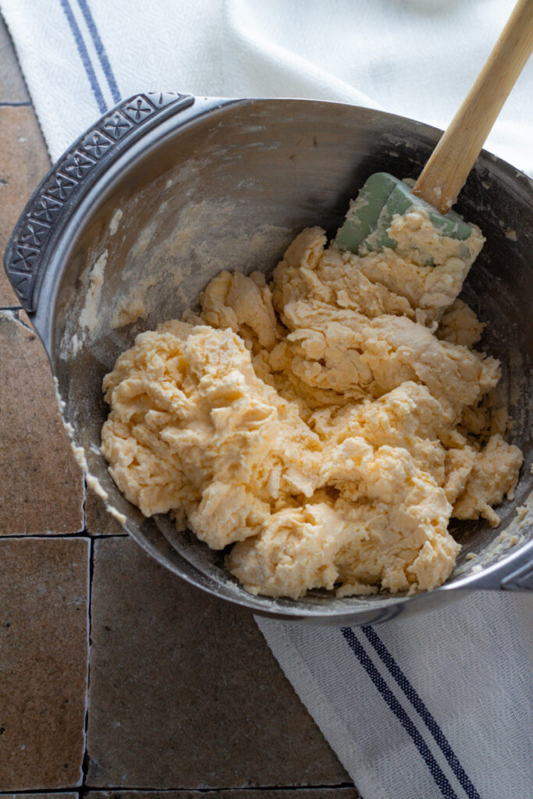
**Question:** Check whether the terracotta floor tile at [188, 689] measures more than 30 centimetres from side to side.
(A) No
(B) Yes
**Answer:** (A)

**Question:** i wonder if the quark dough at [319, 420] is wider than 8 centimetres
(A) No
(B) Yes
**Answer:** (B)

